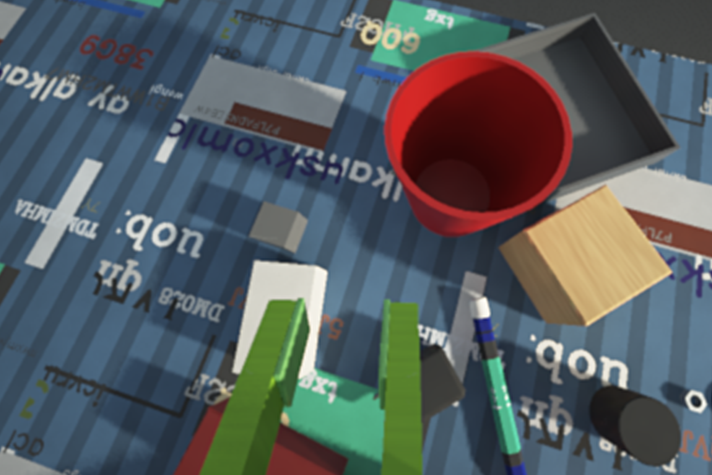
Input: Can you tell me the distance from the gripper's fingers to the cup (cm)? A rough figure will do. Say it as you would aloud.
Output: fifteen centimetres
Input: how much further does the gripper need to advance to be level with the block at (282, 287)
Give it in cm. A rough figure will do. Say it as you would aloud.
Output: seven centimetres
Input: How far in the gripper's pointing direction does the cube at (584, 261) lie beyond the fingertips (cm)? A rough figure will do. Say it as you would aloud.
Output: six centimetres
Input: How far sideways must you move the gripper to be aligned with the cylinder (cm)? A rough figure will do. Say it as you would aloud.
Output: thirteen centimetres to the right
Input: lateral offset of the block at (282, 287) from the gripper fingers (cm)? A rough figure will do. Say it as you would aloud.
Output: five centimetres to the left
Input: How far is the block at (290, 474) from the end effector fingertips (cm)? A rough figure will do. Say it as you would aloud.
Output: thirteen centimetres
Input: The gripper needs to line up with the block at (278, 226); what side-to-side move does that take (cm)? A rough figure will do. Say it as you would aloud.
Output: six centimetres to the left
